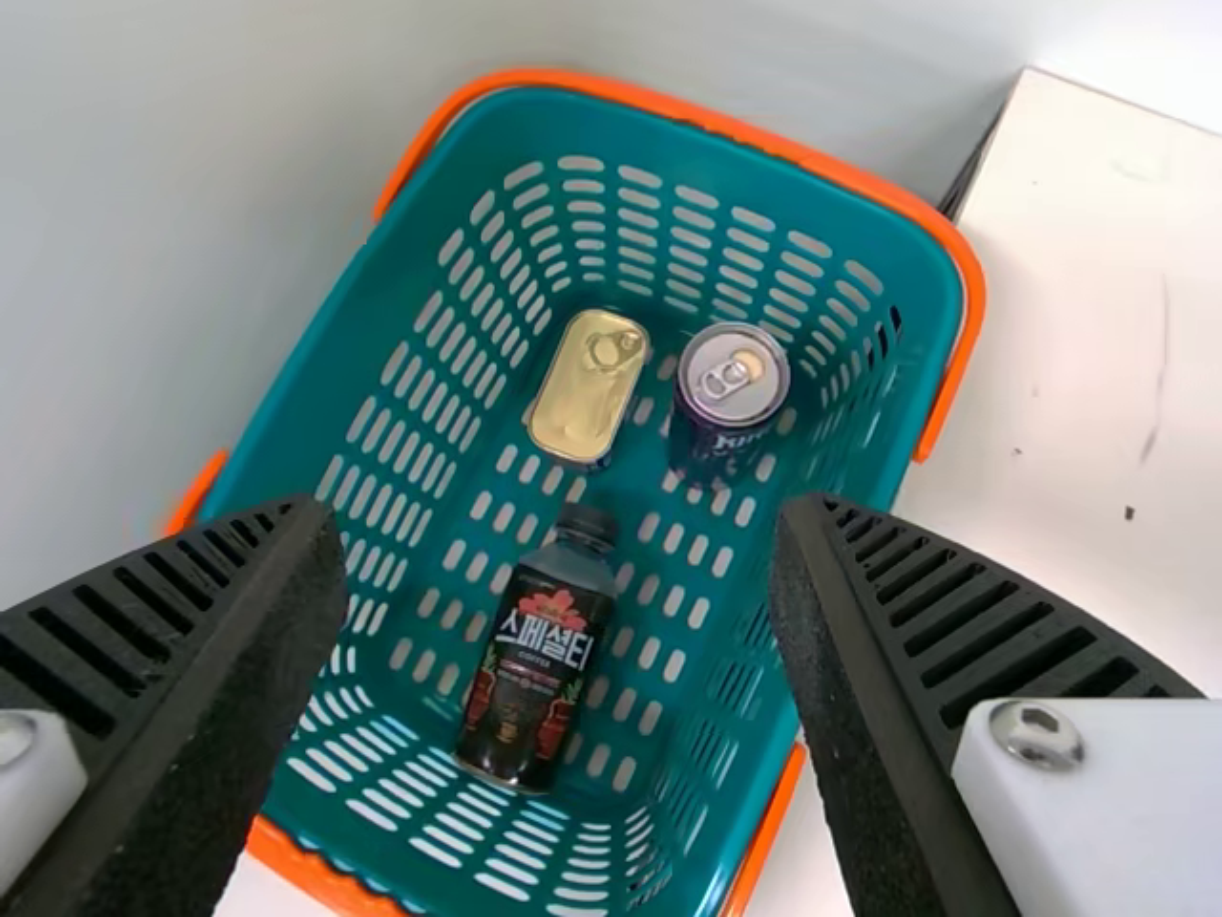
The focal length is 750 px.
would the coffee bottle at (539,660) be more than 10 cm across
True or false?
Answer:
false
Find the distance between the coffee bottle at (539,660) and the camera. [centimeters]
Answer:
41.6 cm
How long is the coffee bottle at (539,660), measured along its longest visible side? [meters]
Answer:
0.160 m
